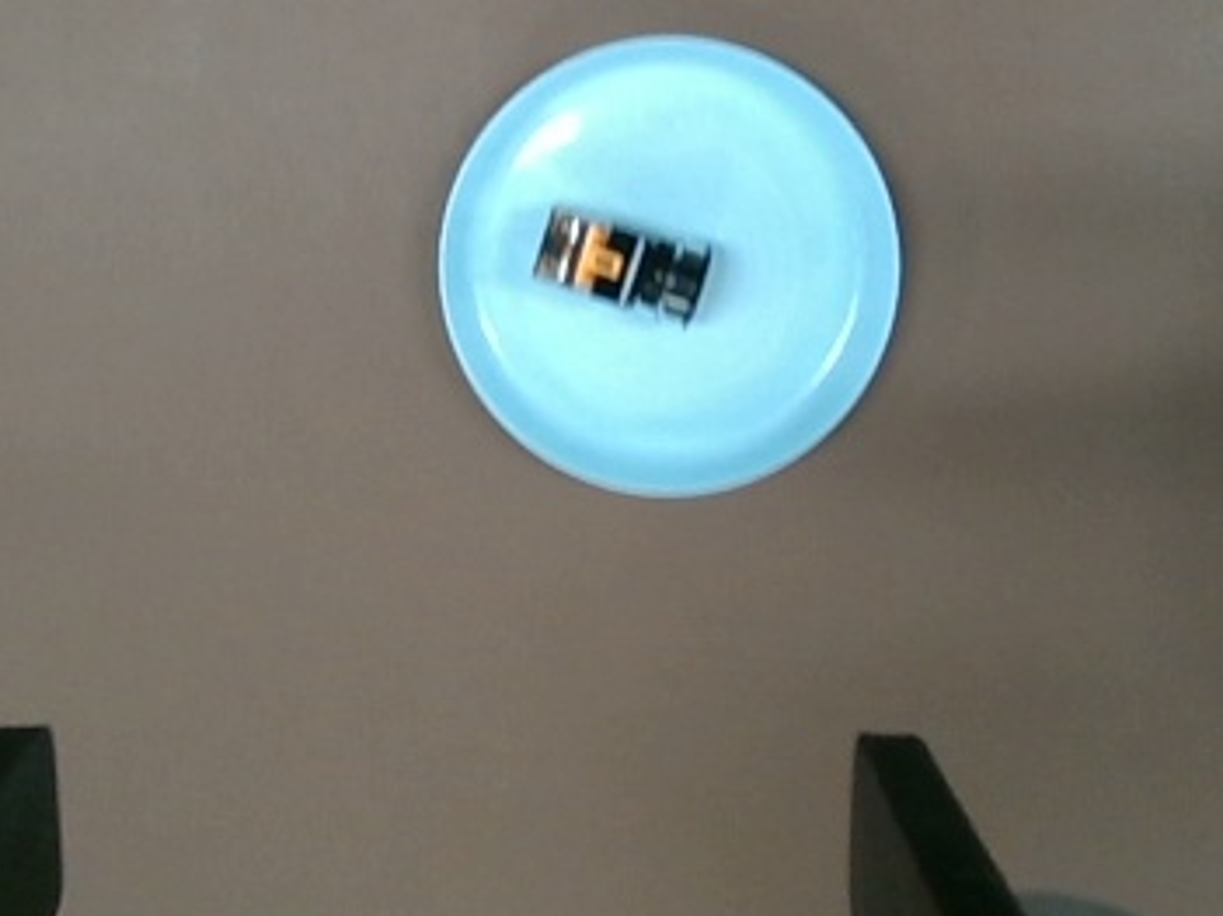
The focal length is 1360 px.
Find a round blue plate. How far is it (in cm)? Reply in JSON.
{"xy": [688, 141], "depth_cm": 54.9}
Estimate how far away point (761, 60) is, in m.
0.53
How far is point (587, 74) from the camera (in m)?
0.55
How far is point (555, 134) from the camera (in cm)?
55.2
